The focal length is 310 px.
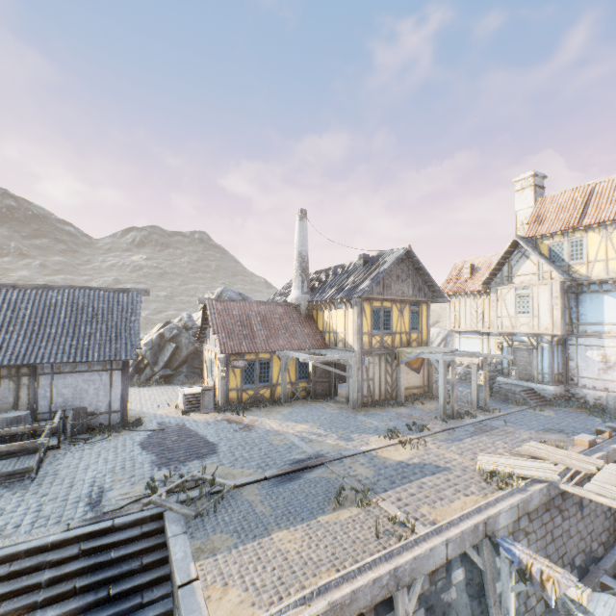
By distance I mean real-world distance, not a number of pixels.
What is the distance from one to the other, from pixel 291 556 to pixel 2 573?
5.44 m

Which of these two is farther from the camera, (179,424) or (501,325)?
(501,325)

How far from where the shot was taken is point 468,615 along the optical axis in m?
6.69

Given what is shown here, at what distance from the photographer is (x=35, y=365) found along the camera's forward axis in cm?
1194

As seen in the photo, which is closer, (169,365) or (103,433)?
(103,433)

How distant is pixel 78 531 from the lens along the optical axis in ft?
21.9

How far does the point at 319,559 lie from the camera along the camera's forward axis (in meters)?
6.02

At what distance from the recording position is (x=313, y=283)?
2270cm

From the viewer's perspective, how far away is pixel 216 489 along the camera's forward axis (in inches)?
328

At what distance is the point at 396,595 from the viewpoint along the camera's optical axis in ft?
19.1

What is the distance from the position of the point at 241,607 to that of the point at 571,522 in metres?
10.3

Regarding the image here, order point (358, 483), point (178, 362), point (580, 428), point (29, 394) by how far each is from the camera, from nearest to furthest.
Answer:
point (358, 483) < point (29, 394) < point (580, 428) < point (178, 362)

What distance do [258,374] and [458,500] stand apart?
11129mm

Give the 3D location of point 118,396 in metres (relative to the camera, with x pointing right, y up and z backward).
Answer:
(-8.18, -3.81, -13.32)

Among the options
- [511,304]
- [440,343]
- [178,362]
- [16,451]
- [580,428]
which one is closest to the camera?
[16,451]

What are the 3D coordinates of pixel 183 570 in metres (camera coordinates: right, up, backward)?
(-2.31, -4.87, -5.71)

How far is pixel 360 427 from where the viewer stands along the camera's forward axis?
13398 mm

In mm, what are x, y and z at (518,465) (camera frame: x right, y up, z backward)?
(6567, -4914, -9617)

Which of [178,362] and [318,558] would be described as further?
[178,362]

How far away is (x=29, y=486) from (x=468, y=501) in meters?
11.8

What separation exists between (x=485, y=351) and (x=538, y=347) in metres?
4.77

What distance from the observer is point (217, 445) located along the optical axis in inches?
449

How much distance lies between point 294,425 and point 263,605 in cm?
853
